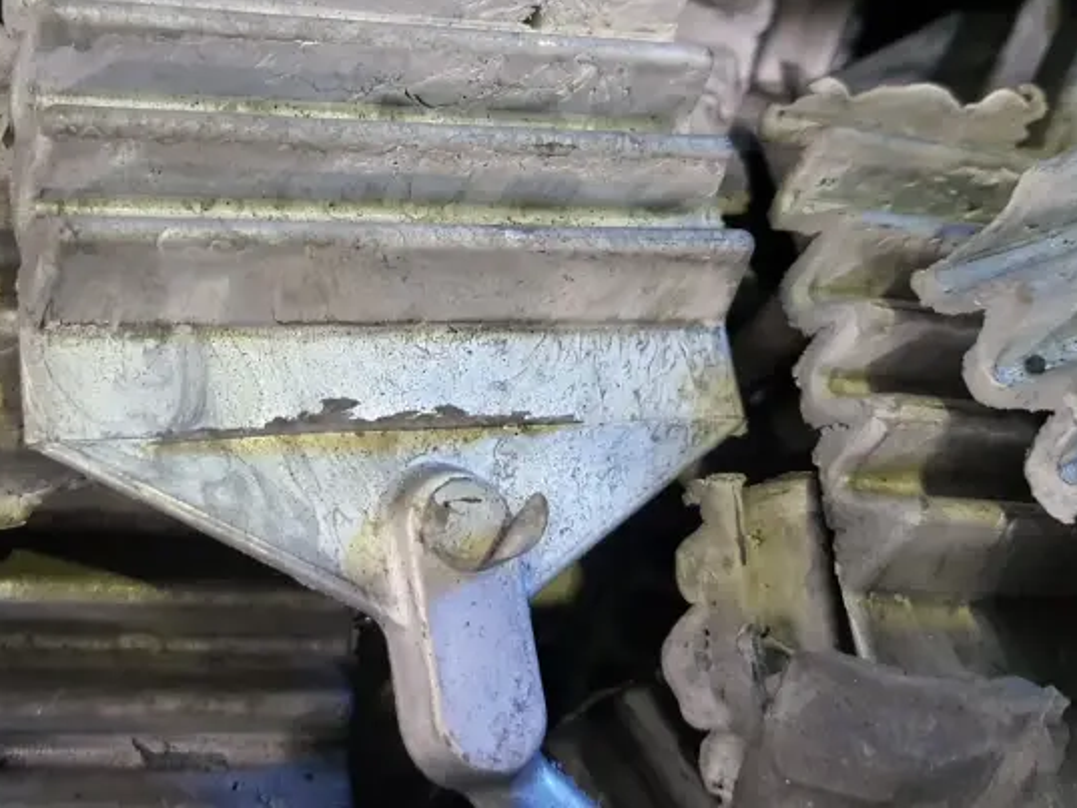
what depth is the dusty metal part at pixel (913, 412) at
13.1 inches
